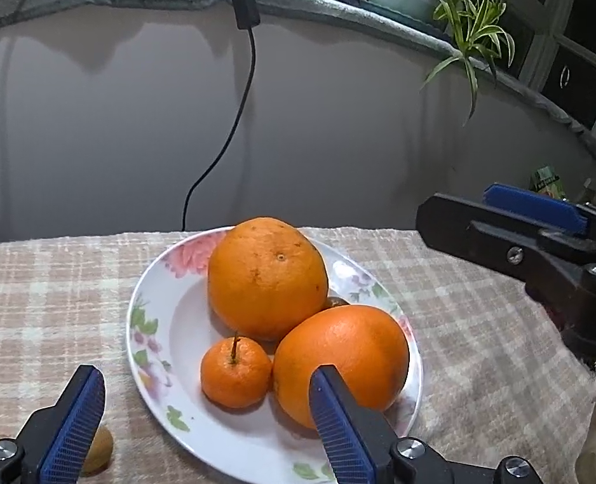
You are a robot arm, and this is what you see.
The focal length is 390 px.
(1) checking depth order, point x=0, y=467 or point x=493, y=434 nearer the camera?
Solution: Between point x=0, y=467 and point x=493, y=434, the one that comes first in depth is point x=0, y=467.
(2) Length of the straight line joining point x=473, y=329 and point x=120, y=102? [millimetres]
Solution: Measured point to point, point x=473, y=329 and point x=120, y=102 are 398 mm apart.
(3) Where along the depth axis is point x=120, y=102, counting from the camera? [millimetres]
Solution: The camera is separated from point x=120, y=102 by 342 mm.
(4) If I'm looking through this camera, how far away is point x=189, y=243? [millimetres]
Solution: Looking through the camera, point x=189, y=243 is about 243 mm away.
